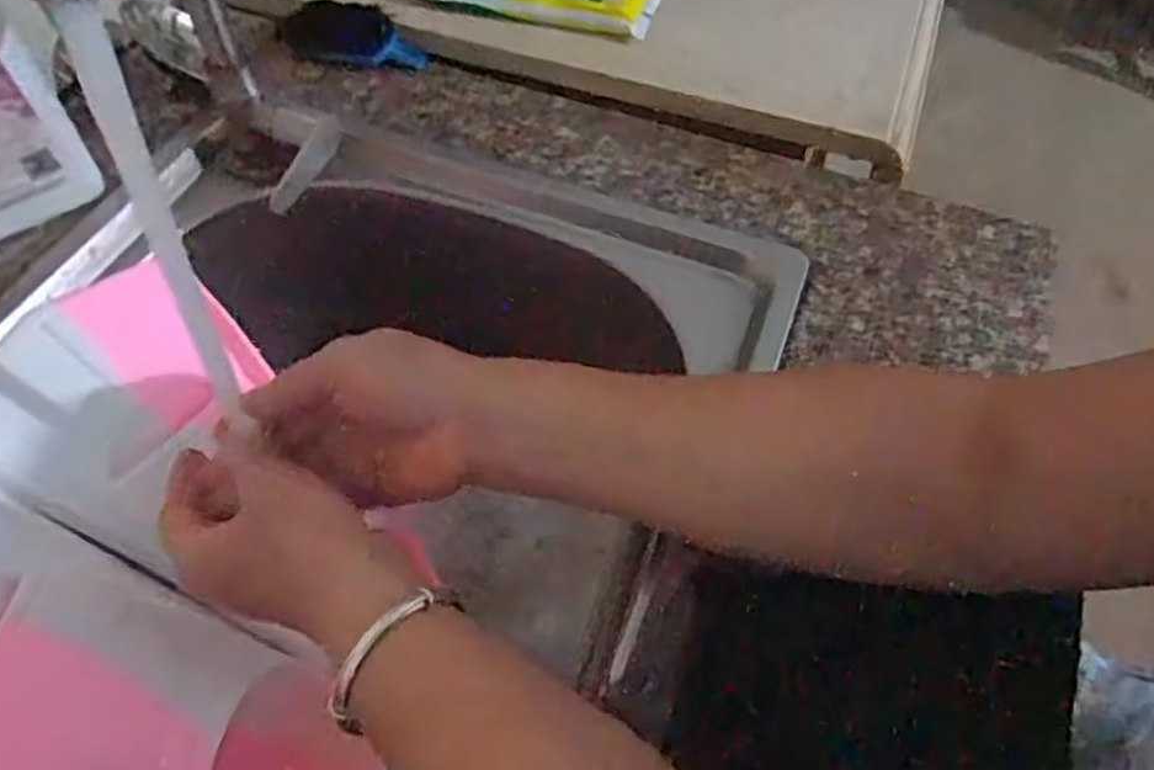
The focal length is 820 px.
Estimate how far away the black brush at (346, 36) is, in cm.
54.6
